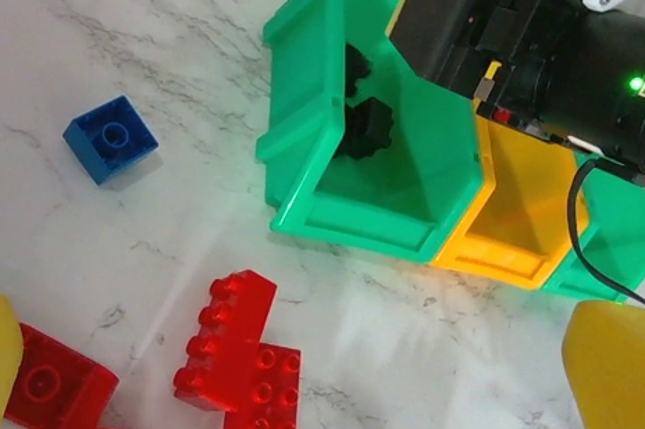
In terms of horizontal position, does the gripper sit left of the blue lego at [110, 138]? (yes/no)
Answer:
No
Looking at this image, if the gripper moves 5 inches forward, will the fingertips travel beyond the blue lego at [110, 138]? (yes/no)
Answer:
No
